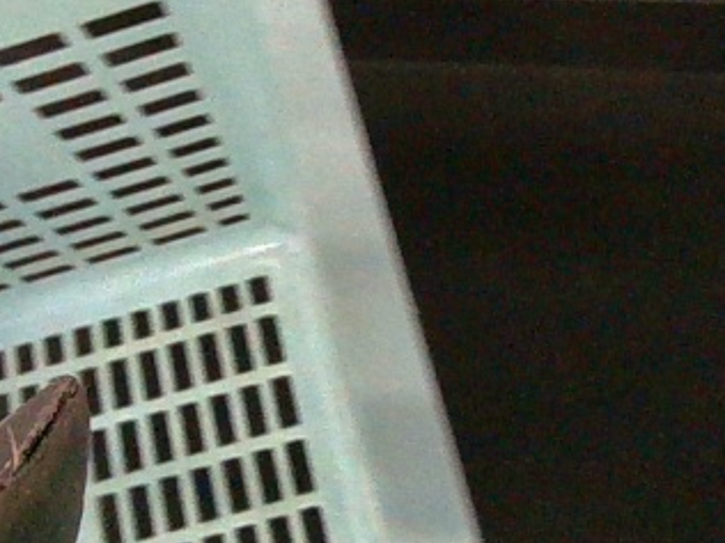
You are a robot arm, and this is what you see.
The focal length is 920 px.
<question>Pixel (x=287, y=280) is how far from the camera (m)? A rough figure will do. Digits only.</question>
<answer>0.41</answer>
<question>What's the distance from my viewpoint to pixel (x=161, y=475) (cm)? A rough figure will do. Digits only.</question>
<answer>39</answer>
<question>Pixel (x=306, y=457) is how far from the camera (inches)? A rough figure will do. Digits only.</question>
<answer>15</answer>
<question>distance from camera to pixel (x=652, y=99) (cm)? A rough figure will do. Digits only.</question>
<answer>63</answer>
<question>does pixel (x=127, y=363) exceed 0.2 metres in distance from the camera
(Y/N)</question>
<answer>Y</answer>
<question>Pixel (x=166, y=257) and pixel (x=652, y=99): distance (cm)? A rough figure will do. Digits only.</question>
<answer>38</answer>
